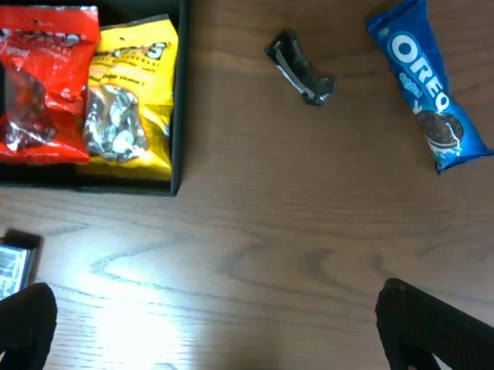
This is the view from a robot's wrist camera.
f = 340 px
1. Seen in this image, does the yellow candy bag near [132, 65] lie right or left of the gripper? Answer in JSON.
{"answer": "left"}
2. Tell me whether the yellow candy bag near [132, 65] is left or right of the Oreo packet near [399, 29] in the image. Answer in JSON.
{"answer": "left"}
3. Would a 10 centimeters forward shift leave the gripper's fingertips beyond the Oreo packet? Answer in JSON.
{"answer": false}
